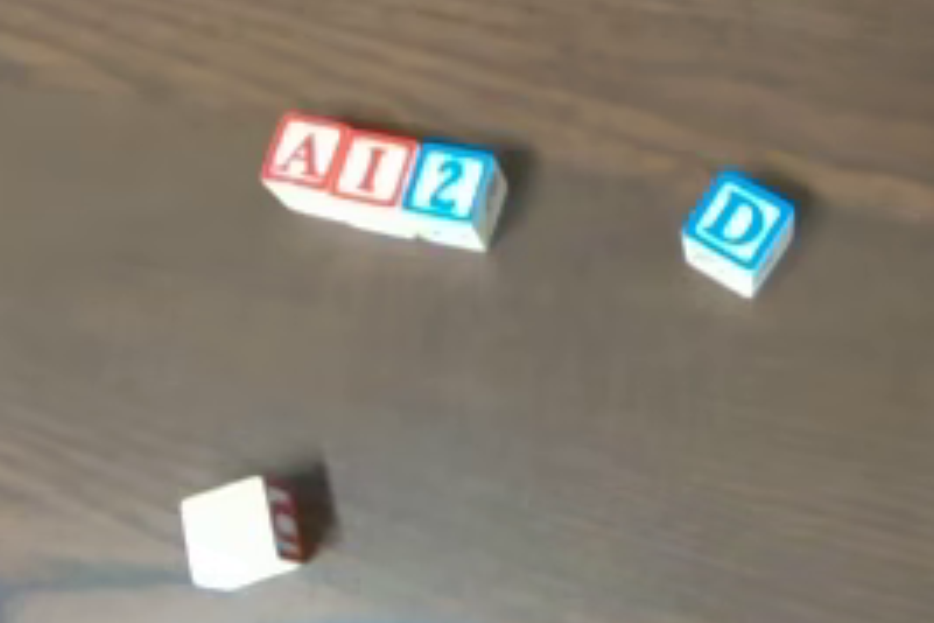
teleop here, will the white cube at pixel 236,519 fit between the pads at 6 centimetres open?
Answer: Yes.
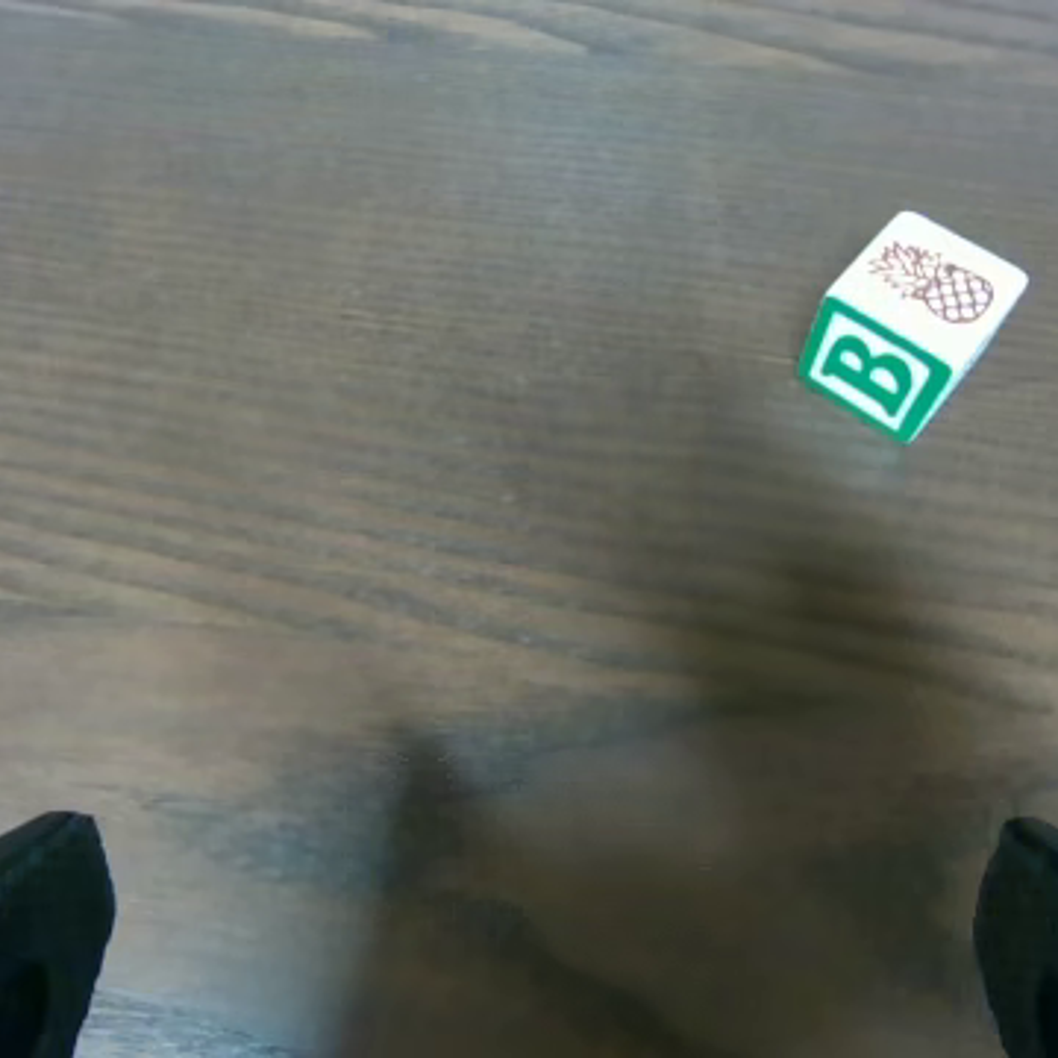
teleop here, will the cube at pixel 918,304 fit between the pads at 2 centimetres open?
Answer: No.
